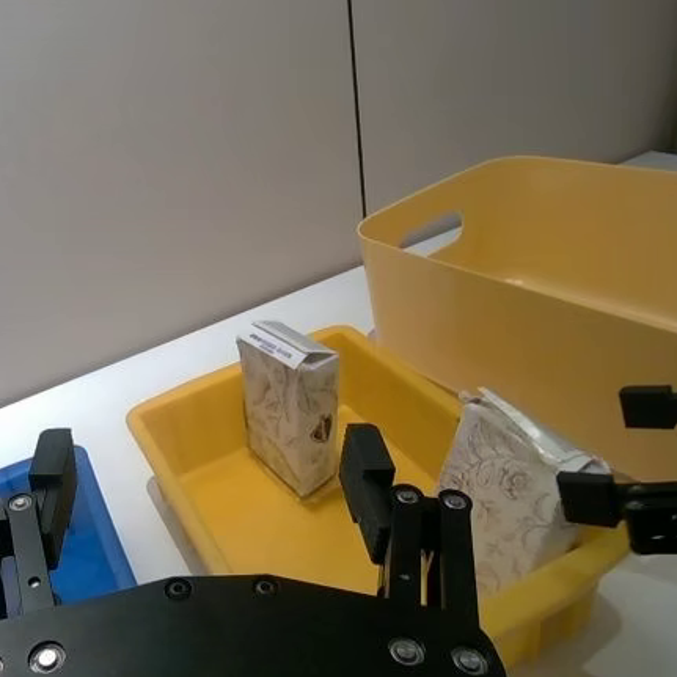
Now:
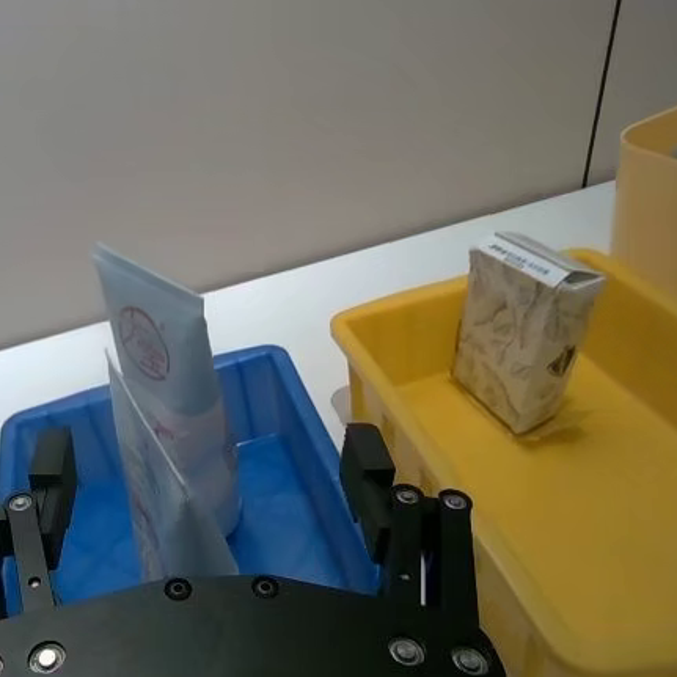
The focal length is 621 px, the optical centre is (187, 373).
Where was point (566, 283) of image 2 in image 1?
[305, 364]
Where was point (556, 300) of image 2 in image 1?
[300, 379]
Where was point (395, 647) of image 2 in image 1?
on the gripper
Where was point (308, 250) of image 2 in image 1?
[130, 342]
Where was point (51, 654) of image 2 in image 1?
on the gripper
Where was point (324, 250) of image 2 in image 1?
[145, 341]
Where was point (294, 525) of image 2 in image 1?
hidden
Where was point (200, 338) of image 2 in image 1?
out of view
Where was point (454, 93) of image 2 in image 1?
[236, 195]
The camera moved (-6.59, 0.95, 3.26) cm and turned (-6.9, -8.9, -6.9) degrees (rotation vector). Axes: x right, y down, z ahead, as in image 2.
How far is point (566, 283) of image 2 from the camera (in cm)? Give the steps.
In image 1: (305, 364)
Lens distortion: small
Corrected for the turn = (305, 364) rotated by (6.9, 8.9, 6.9) degrees = (415, 308)
Parallax in x = 415 - 566 = -151 px
Pixels from centre = 415 - 187 = 228 px
Depth = (focal length * move right - pixels from centre * move ahead) / parallax = (621 * (-6.59) - 228 * 3.26) / (-151) = (-4092.39 - 743.28) / (-151) = -4835.67 / (-151) = 32.0 cm
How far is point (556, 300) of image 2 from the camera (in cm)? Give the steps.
In image 1: (300, 379)
Lens distortion: small
Corrected for the turn = (300, 379) rotated by (6.9, 8.9, 6.9) degrees = (407, 323)
Parallax in x = 407 - 556 = -149 px
Pixels from centre = 407 - 187 = 220 px
Depth = (focal length * move right - pixels from centre * move ahead) / parallax = (621 * (-6.59) - 220 * 3.26) / (-149) = (-4092.39 - 717.2) / (-149) = -4809.59 / (-149) = 32.3 cm
